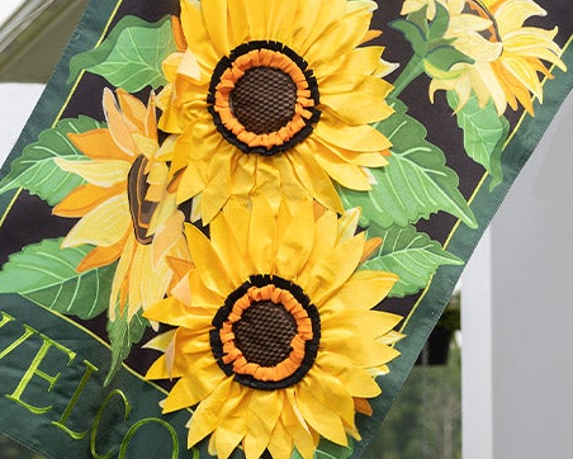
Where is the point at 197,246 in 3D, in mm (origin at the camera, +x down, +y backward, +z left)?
(30, -3122, 155)

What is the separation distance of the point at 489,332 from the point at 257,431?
4.85ft

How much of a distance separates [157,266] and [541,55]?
78cm

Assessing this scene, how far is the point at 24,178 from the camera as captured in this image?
3.06 meters

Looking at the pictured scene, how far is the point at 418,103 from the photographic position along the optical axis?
3196 millimetres

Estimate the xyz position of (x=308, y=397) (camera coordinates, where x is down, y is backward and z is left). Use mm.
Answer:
(290, -3101, -39)

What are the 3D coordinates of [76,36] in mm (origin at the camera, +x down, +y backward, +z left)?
(-332, -3067, 360)

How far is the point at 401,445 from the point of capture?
88.4ft

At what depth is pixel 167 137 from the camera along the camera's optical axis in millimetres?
3133

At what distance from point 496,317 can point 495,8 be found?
55.6 inches

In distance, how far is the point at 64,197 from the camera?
10.1 ft

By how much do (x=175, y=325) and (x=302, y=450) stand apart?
12.1 inches

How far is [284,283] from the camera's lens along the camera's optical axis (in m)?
3.11

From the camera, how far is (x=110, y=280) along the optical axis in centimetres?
309

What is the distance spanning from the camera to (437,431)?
2686cm

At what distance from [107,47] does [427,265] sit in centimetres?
68

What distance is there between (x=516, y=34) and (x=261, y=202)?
0.55 metres

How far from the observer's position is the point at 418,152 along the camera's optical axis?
317 centimetres
